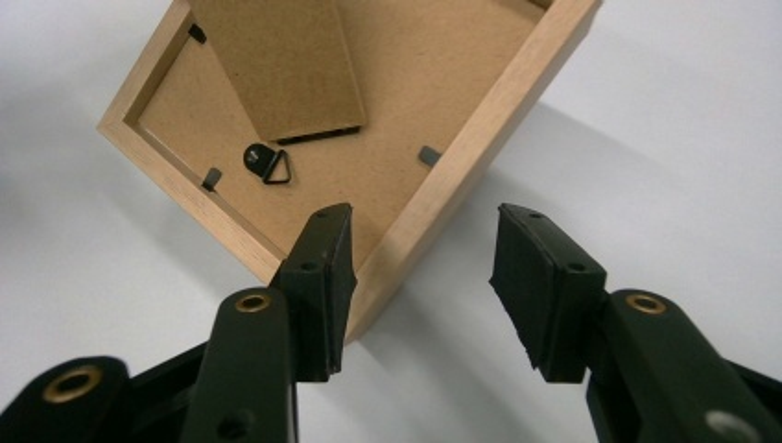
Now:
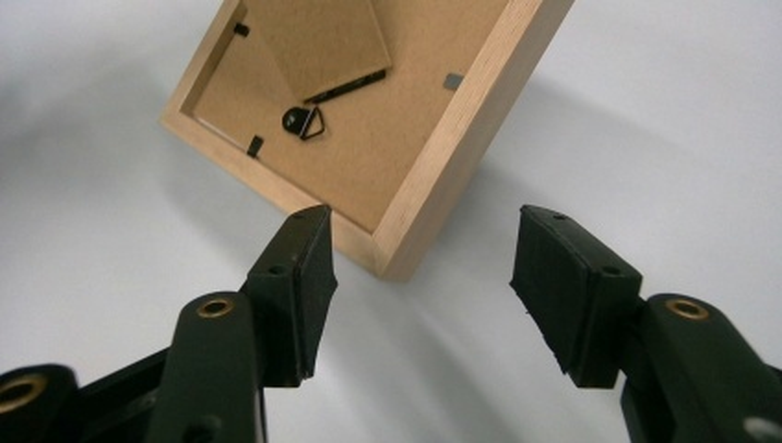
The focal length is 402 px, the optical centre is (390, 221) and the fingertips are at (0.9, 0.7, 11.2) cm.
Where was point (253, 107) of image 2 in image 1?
[210, 133]
